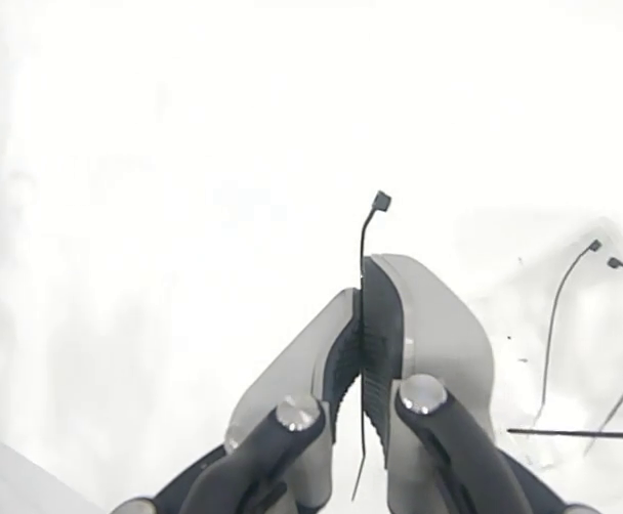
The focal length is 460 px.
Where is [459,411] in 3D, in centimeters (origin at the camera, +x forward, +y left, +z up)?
(8.1, -2.8, -2.9)

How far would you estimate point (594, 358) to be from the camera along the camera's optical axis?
184 mm

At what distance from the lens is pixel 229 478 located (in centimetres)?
7.2

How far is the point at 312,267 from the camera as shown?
262mm

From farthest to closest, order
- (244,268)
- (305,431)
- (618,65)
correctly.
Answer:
(244,268) → (618,65) → (305,431)

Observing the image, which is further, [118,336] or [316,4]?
[118,336]

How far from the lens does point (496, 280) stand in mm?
207

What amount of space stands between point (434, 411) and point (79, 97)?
36.8 centimetres

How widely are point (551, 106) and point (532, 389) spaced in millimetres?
127

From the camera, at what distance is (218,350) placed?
302mm

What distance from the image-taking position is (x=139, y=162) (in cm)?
33.2

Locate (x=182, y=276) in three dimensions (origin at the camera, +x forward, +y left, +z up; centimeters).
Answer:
(31.5, 8.3, -1.5)

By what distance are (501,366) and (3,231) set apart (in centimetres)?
41.8

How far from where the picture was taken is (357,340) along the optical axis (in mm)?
114

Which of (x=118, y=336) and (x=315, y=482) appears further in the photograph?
(x=118, y=336)

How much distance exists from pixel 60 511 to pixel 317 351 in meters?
2.089

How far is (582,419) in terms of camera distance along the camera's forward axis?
0.187 m
